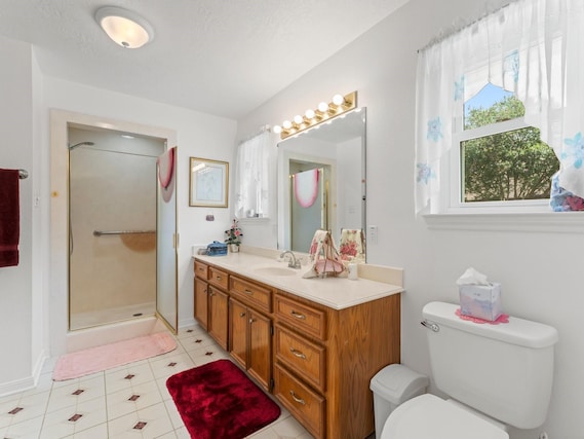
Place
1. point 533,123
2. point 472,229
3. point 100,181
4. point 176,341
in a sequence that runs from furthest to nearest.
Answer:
point 100,181
point 176,341
point 472,229
point 533,123

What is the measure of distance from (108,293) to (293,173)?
2.81 m

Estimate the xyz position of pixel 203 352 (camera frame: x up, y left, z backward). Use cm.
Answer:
(-120, 80, -256)

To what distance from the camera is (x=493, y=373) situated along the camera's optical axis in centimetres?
111

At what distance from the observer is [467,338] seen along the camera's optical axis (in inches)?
46.4

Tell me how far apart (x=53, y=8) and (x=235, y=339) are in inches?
96.6

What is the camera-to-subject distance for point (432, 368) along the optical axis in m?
1.30

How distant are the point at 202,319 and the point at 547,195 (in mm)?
2849

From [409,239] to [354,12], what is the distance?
54.9 inches

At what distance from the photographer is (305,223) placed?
244cm

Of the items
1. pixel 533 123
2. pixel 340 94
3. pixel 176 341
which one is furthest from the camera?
pixel 176 341

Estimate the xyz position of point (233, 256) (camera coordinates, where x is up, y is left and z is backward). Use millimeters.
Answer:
(-391, 617, -2987)

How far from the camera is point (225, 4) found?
1.65 metres

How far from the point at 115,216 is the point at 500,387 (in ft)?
13.2

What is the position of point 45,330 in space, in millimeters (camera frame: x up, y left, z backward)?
(-957, 2126, -2460)

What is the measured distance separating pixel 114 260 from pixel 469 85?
13.2 ft

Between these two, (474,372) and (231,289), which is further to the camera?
(231,289)

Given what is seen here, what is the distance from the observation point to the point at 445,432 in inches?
39.6

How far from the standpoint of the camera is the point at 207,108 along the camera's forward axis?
123 inches

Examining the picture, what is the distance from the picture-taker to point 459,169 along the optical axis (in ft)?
4.92

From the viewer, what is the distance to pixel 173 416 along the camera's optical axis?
1.74 meters

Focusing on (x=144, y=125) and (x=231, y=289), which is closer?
(x=231, y=289)

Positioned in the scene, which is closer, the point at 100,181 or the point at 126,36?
the point at 126,36
